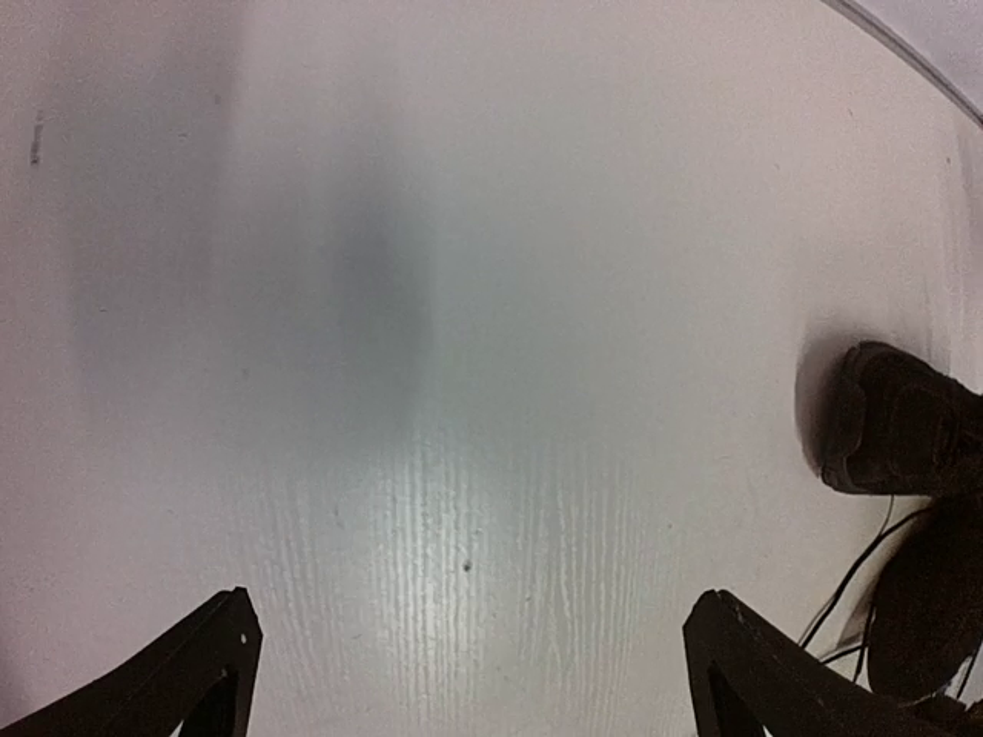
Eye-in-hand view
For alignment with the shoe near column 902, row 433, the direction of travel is right.
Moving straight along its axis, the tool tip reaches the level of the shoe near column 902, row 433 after thirteen centimetres.
